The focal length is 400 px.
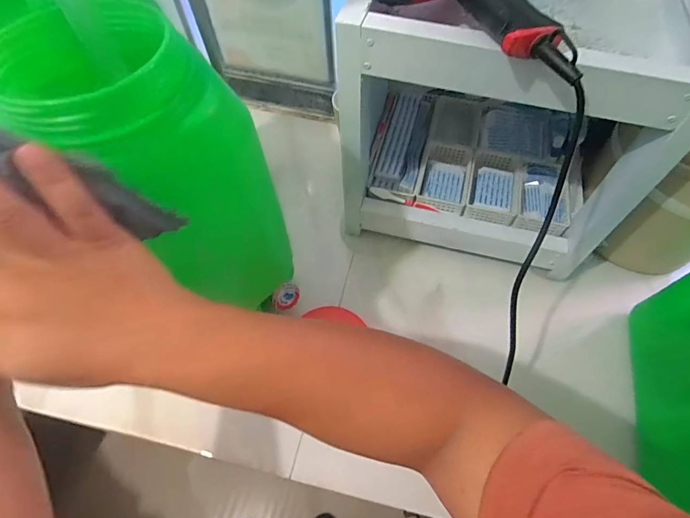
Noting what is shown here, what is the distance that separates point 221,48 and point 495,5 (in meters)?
0.585

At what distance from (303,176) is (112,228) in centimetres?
48.2

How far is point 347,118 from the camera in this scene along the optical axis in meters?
0.458

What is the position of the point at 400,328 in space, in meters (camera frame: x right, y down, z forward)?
(0.084, 0.100, 0.596)

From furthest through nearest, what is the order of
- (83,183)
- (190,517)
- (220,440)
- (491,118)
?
1. (190,517)
2. (491,118)
3. (220,440)
4. (83,183)

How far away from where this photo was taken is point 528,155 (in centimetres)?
61.6

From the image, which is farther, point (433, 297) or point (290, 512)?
point (290, 512)

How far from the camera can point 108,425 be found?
1.810 feet

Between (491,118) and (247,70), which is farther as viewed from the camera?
(247,70)

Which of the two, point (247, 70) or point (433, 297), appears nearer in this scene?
point (433, 297)

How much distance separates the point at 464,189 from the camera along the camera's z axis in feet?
2.025

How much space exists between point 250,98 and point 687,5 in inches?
27.99

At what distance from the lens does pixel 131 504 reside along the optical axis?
4.191ft

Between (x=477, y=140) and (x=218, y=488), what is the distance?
1340mm

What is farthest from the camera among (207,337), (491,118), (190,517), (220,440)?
(190,517)

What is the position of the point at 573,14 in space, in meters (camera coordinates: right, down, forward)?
(0.259, -0.277, 0.417)

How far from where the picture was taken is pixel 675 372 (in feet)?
1.395

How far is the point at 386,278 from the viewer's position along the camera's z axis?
62.7cm

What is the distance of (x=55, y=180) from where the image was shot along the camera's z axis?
0.777 feet

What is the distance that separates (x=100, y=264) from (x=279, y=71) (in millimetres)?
605

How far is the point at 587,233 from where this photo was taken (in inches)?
20.09

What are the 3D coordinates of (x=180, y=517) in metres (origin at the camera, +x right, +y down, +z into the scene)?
(-0.479, 0.757, 1.298)

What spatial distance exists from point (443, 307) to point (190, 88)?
17.98 inches
